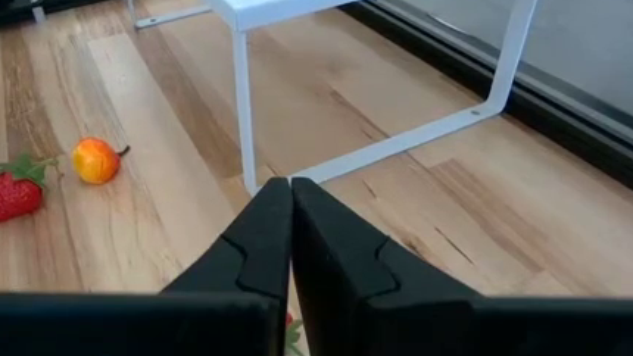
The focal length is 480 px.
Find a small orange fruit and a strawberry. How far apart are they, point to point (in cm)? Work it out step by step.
Small orange fruit: pixel (94, 156), depth ~ 32.6 cm
Strawberry: pixel (16, 194), depth ~ 30.2 cm
Offset in the image plane ~ 4.8 cm
Depth offset = 32.6 - 30.2 = 2.4 cm
Straight-line distance = sqrt(offset in the image plane**2 + depth offset**2) = sqrt(4.8**2 + 2.4**2) = 5.4 cm
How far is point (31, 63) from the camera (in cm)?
48.3
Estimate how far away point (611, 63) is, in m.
2.060
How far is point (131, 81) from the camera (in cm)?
44.2
